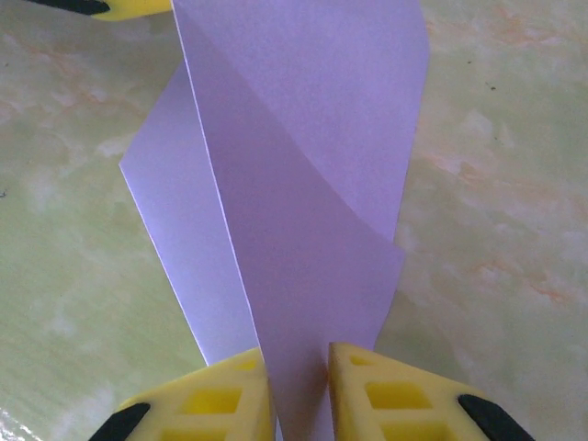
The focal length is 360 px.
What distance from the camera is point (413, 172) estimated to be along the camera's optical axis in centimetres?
14.0

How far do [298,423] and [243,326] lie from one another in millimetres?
34

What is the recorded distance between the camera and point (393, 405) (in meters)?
0.072

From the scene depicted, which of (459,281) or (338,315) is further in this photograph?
(459,281)

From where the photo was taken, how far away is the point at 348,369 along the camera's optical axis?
0.075 m

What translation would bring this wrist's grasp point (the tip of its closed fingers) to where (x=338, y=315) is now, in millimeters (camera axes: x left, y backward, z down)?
(-10, -10, -9)

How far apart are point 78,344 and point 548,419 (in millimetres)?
146

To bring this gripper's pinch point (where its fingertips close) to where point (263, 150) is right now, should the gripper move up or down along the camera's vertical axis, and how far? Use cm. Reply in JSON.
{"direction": "up", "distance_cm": 5.6}

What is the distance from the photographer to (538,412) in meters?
0.113

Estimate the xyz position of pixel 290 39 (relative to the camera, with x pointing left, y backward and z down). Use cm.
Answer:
(0.2, -11.0, -5.6)

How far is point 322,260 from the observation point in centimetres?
10.5

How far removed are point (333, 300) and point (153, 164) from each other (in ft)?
0.255

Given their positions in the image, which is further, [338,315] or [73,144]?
[73,144]

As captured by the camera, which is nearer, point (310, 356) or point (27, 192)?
point (310, 356)

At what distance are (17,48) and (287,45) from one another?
4.25 inches

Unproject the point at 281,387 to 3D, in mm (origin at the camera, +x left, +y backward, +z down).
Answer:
(3, -81, 38)

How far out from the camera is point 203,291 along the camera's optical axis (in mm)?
113

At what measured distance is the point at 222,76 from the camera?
0.090 meters

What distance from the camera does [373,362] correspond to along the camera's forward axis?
7.8 cm

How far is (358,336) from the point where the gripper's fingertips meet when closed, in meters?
0.023

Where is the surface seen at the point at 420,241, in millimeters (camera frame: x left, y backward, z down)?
(-45, -130, 7)

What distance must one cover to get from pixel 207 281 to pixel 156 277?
1.6 cm

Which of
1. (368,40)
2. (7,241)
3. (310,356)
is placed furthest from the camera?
(368,40)

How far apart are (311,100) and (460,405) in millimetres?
92

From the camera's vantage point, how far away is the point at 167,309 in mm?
109

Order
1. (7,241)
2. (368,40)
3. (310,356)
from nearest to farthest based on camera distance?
1. (310,356)
2. (7,241)
3. (368,40)

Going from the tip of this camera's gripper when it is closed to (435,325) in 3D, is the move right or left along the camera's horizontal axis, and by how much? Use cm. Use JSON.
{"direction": "right", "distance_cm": 4.5}
